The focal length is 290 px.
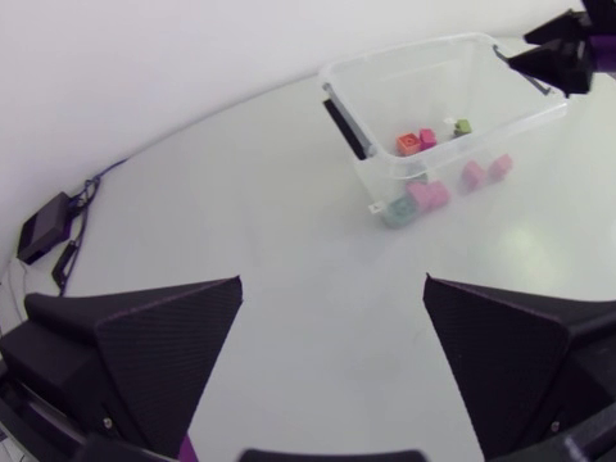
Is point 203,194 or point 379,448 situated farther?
point 203,194

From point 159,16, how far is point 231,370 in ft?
1.962

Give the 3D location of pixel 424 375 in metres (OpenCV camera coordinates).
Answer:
(0.135, 0.177, 0.300)

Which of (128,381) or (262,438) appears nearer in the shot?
(128,381)

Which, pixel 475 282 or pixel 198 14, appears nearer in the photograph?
pixel 475 282

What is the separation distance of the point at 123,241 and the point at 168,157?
20.6 cm

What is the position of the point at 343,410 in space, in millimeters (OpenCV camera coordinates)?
(38, 217, 302)

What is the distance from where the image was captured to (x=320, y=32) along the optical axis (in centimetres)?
51.2

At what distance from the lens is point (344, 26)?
510mm

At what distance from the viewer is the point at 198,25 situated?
1.381 ft

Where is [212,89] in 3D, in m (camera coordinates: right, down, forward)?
(-0.213, -0.302, 0.554)

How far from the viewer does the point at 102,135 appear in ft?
1.738

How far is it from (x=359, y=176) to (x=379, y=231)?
101 mm

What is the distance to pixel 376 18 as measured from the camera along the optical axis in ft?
1.668

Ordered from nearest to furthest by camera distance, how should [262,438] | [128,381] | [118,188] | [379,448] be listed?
1. [128,381]
2. [379,448]
3. [262,438]
4. [118,188]

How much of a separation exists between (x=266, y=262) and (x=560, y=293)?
43.1 cm

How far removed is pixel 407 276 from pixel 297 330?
15.8cm

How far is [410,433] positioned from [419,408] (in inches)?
1.33

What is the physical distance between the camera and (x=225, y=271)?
417 millimetres

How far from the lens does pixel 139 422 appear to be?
0.048 metres

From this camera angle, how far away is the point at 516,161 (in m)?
0.395

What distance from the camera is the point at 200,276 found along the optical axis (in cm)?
42.1

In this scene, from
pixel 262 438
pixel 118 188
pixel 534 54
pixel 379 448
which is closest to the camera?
pixel 534 54
